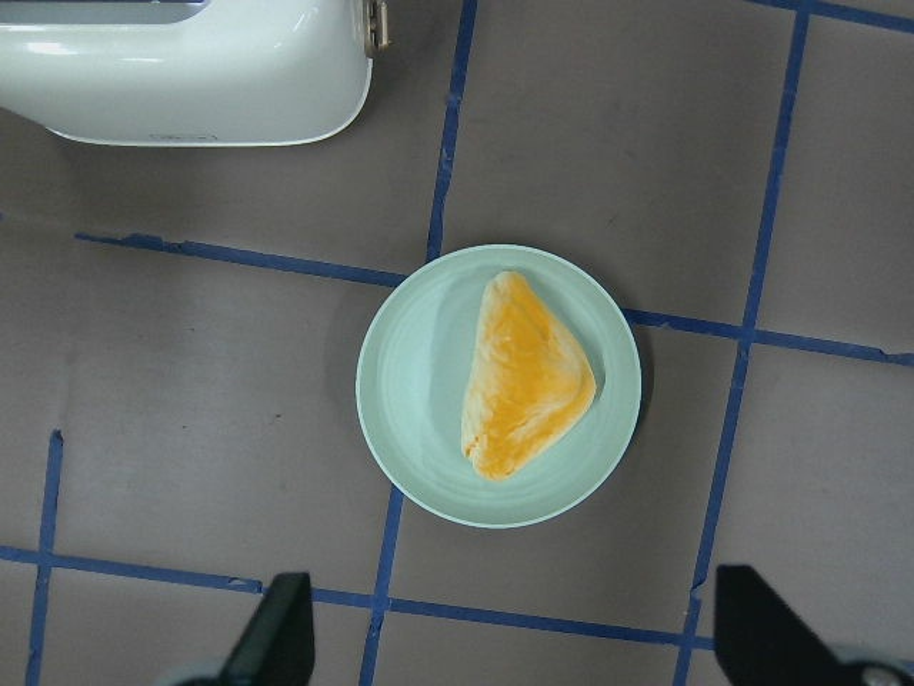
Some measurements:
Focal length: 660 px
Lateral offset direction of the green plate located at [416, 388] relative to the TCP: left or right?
Left
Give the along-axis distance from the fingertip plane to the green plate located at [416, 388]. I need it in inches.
About 12.5 inches
